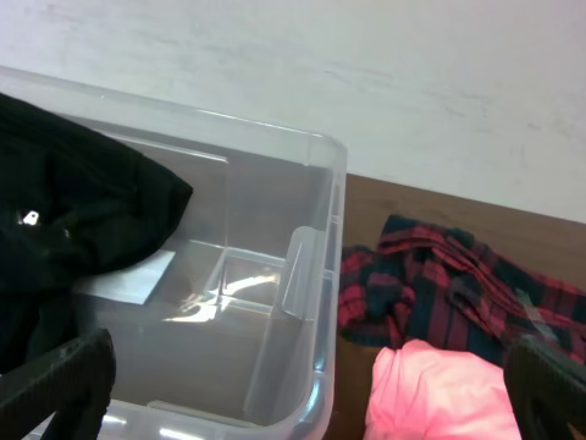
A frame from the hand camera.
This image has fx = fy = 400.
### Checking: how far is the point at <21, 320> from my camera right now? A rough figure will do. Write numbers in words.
Twenty-five centimetres.

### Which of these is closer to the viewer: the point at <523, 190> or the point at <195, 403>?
The point at <195, 403>.

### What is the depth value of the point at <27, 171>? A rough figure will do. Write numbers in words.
Thirty-two centimetres.

